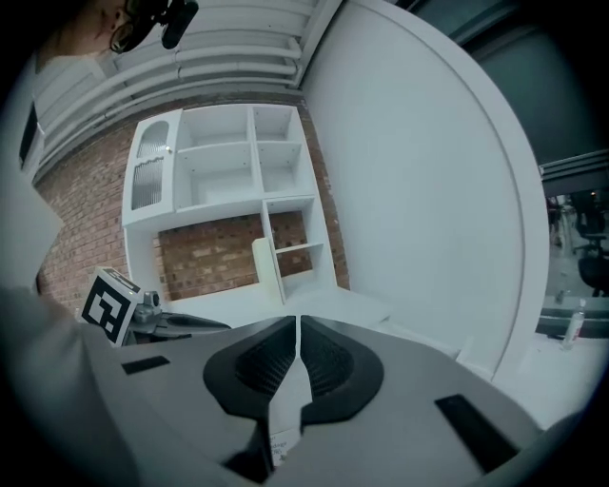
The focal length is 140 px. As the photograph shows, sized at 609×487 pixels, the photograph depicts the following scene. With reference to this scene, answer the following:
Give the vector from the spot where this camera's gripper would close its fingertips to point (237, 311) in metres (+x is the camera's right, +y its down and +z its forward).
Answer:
(-0.305, 0.265, 0.508)

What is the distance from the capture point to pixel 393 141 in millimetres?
530

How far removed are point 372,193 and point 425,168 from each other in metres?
0.31

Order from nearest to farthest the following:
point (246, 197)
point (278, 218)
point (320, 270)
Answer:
point (246, 197), point (320, 270), point (278, 218)

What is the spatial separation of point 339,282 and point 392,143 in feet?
3.19

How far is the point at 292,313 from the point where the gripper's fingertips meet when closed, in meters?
0.49

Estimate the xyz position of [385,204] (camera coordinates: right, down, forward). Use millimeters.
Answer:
(424, -204, 667)

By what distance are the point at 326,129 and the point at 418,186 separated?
829 millimetres

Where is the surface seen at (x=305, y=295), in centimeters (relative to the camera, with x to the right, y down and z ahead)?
(1.4, 25.8, 70.7)

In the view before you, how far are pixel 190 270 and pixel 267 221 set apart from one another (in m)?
0.61

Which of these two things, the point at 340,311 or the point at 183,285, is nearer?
the point at 340,311

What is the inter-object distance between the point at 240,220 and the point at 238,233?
3.42 inches

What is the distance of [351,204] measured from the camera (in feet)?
2.95

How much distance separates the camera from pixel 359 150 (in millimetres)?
728

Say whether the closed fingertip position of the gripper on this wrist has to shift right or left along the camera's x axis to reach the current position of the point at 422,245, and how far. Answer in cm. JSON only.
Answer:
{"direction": "right", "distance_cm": 53.1}

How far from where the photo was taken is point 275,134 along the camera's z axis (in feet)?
2.98

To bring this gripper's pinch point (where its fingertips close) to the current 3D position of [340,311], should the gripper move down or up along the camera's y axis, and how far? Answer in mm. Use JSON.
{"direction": "down", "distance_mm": 192}

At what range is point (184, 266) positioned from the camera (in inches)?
29.16

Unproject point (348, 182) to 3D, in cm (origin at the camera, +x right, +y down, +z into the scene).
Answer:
(29.8, -41.0, 87.6)

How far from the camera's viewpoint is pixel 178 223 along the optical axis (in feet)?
2.04

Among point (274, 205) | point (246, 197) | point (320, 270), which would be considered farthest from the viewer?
point (320, 270)

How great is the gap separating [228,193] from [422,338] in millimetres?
1092

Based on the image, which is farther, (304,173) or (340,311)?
(304,173)

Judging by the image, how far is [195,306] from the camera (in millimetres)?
658

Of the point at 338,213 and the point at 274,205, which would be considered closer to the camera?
the point at 274,205

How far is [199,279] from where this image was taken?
0.77 m

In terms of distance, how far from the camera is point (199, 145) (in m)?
0.73
